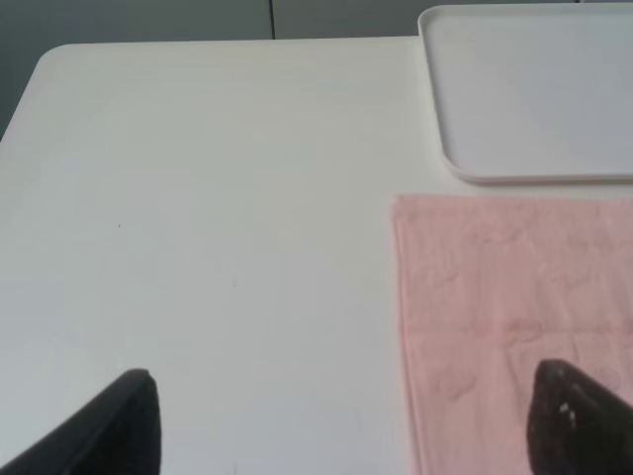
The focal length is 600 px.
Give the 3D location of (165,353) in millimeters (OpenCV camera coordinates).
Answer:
(-106, 76, 407)

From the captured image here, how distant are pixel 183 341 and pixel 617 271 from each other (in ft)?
1.039

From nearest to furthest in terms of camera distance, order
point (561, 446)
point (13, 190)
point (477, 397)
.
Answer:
point (561, 446) → point (477, 397) → point (13, 190)

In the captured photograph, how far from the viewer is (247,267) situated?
1.487ft

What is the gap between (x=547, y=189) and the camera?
50.3 cm

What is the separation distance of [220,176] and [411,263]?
7.17 inches

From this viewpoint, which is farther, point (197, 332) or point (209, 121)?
point (209, 121)

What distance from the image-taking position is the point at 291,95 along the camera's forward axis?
585 millimetres

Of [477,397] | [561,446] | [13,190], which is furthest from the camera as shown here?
[13,190]

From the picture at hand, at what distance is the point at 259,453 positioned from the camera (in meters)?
0.364

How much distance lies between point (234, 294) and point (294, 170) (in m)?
0.135

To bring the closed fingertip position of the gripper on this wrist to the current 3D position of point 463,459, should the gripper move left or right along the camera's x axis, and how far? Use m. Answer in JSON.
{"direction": "right", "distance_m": 0.080}

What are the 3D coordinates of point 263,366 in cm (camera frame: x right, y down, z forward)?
(-3.9, 8.3, 40.1)

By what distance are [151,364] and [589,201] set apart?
36.1 centimetres

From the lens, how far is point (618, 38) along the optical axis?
63.8cm

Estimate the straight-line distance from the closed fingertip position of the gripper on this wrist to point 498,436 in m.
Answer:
0.277

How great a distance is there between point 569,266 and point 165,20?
523mm

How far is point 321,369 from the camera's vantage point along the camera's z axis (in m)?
0.399

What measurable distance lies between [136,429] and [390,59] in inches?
22.50

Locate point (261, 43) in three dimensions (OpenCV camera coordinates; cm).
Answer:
(-6.4, -21.0, 63.9)

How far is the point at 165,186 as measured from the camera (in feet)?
1.659

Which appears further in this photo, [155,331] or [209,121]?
[209,121]

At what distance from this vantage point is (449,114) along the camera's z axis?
559 mm

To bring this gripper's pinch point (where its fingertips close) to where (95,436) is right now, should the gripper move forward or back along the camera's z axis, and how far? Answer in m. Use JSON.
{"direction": "back", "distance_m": 0.031}

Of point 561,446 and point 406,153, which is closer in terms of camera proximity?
point 561,446

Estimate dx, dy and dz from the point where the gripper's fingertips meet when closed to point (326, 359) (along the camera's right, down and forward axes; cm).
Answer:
(0.0, 4.9, 28.0)

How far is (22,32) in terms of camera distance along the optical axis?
0.710 metres
